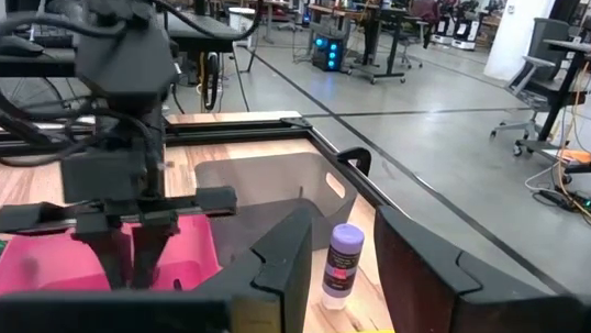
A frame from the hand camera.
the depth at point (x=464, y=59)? ~647.2 centimeters
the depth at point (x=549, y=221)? ~227.5 centimeters
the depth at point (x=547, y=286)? ~172.9 centimeters
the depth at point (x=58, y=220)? ~30.1 centimeters
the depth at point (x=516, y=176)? ~279.8 centimeters
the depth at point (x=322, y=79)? ~471.0 centimeters
